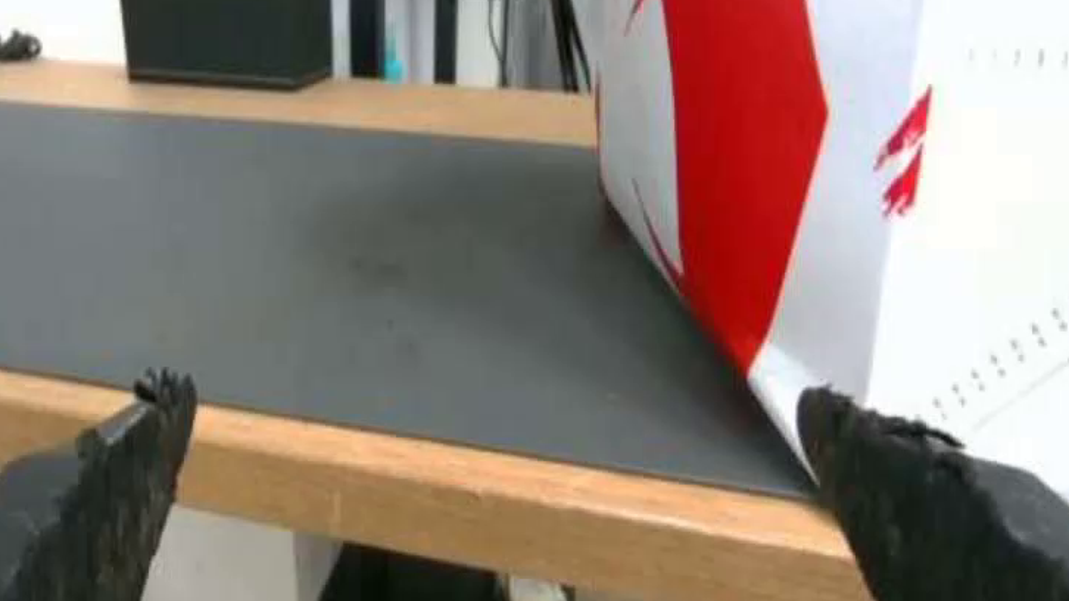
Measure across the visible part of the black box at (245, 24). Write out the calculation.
Real size ≈ 22.2 cm
Opposite edges: (124, 22), (330, 26)
Size in the image = √((330 − 124)² + (26 − 22)²) = 206 px
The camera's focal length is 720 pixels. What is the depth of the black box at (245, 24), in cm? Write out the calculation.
Distance from the camera = focal length × real size ÷ size in the image = 720 × 22.2 ÷ 206 = 77.6 cm
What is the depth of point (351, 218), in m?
0.41
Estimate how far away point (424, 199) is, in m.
0.44
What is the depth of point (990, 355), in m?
0.18
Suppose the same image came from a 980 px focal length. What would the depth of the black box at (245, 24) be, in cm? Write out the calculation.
Distance from the camera = focal length × real size ÷ size in the image = 980 × 22.2 ÷ 206 = 105.6 cm
